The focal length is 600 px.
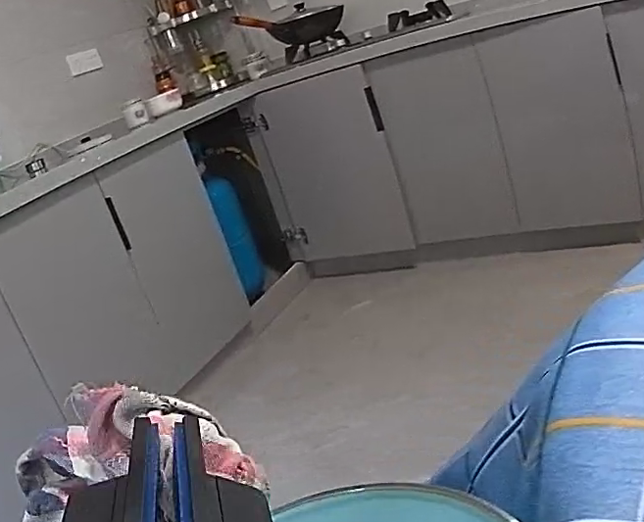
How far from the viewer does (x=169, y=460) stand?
0.366 ft

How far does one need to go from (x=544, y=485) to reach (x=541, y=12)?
1659 millimetres

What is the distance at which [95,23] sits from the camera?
223.7 cm

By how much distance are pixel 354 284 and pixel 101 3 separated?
5.093 ft

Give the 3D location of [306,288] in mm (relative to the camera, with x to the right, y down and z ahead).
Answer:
(-59, 103, 2310)

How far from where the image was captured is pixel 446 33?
5.765 feet

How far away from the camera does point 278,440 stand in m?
1.456

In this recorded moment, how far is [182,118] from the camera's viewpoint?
179.8cm

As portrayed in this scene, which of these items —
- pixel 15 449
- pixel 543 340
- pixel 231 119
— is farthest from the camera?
pixel 231 119

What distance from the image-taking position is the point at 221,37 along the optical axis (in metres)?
2.630

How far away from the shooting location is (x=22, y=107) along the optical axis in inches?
74.36

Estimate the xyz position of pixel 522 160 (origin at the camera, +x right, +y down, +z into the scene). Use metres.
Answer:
(0.656, -0.318, 1.854)

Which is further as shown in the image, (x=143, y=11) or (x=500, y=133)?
(x=143, y=11)

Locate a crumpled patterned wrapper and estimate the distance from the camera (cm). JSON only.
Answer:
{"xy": [63, 463], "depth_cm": 12.4}

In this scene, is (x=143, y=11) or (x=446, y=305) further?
(x=143, y=11)

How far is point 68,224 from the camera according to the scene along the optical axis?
1357 millimetres

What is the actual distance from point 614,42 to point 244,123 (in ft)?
4.386

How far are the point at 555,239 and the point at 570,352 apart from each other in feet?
5.388

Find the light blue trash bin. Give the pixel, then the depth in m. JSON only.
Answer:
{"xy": [454, 517], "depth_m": 0.326}
